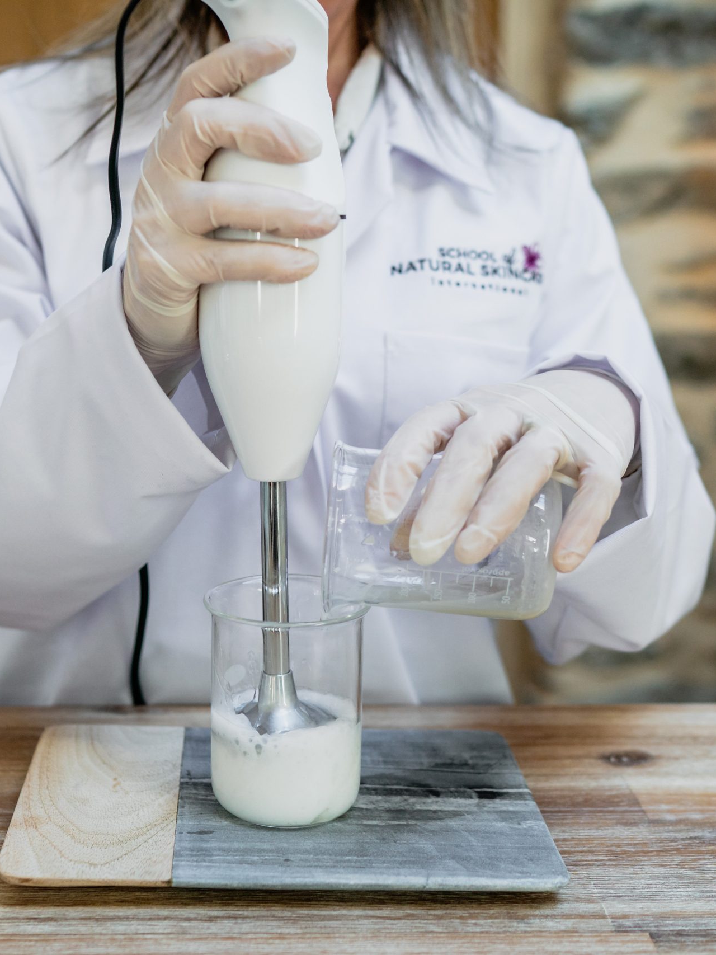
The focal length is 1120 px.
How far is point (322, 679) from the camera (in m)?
0.628
